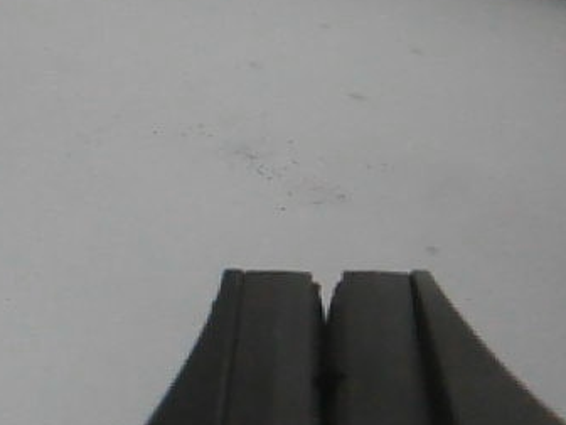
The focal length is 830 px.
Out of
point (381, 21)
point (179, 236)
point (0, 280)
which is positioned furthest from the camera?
point (381, 21)

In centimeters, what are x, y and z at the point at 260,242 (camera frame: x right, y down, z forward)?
(-4.5, 5.8, 169.1)

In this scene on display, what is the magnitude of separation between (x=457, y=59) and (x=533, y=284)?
3.818ft

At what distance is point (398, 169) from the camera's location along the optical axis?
1984 millimetres

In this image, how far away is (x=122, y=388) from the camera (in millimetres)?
1345

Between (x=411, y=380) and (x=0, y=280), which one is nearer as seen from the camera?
(x=411, y=380)

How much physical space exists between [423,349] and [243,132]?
1981 mm

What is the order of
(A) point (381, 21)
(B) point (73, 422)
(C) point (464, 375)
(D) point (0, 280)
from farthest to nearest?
(A) point (381, 21) > (D) point (0, 280) > (B) point (73, 422) > (C) point (464, 375)

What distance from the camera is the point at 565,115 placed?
2331 mm

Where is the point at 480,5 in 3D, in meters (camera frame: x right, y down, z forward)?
(0.760, -0.790, 3.114)

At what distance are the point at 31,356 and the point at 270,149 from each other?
0.822 meters

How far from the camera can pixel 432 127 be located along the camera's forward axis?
2190 mm

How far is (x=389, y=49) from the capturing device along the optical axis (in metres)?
2.648

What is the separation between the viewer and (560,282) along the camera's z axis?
1.659 m

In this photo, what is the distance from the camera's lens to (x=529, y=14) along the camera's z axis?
10.047 ft

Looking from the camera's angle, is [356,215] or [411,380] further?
[356,215]

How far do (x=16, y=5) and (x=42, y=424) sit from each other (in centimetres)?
179.9

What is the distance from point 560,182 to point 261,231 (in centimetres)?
76.4

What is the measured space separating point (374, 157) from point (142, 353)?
838 millimetres

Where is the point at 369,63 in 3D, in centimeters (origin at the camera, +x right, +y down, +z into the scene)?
(26.8, -46.0, 253.8)

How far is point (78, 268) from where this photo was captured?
1.584 meters

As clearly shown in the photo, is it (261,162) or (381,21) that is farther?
(381,21)

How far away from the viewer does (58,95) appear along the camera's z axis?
7.140ft
